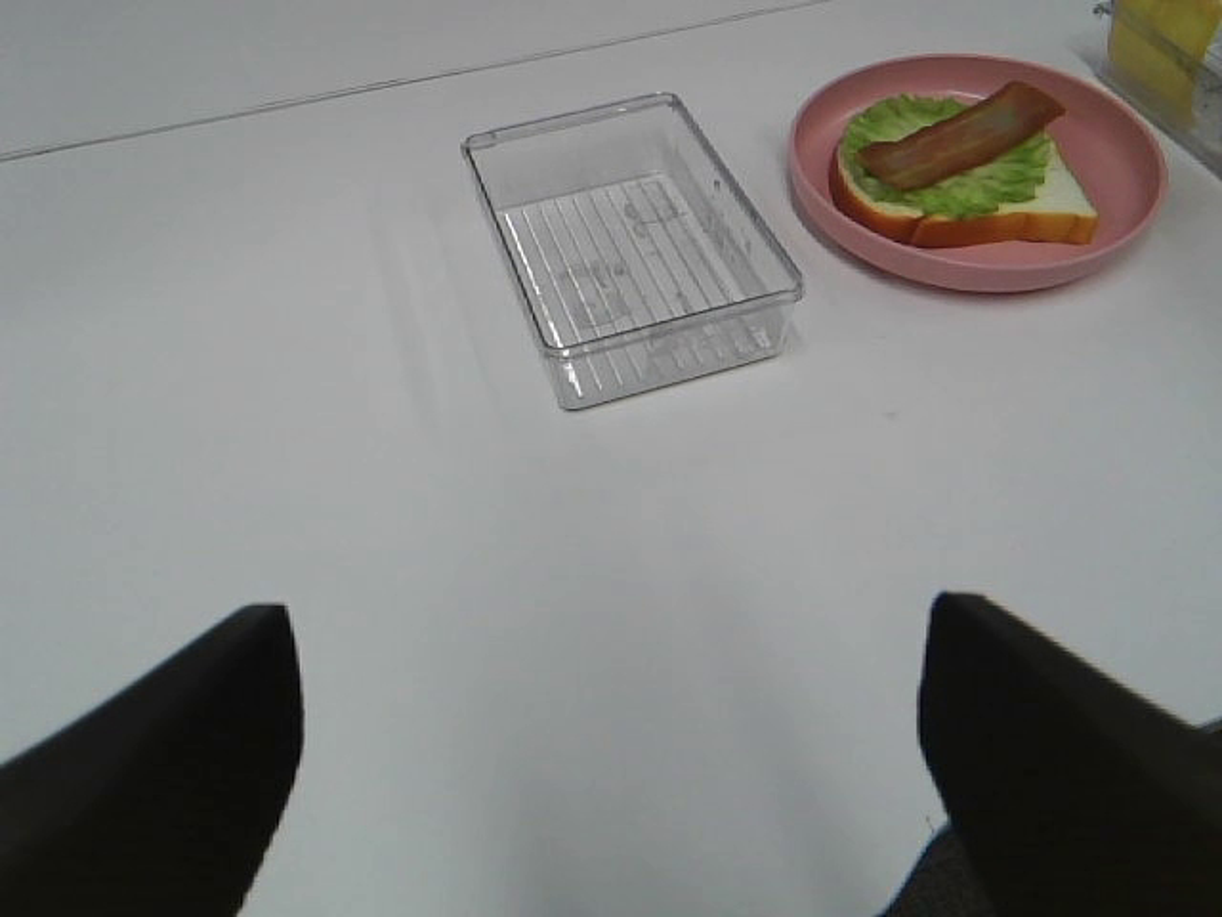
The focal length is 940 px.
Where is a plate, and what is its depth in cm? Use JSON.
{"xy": [1114, 153], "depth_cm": 56.3}
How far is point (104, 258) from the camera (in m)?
0.565
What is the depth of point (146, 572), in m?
0.420
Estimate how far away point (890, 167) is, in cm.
54.3
